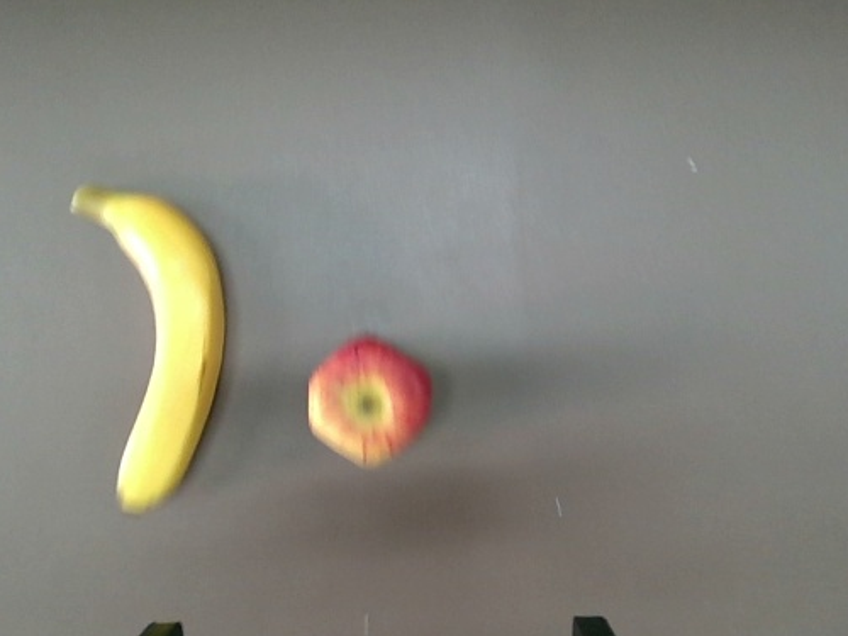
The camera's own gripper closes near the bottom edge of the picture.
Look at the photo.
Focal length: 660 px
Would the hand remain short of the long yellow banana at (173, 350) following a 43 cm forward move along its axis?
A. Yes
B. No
B.
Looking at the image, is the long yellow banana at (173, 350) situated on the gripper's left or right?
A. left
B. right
A.
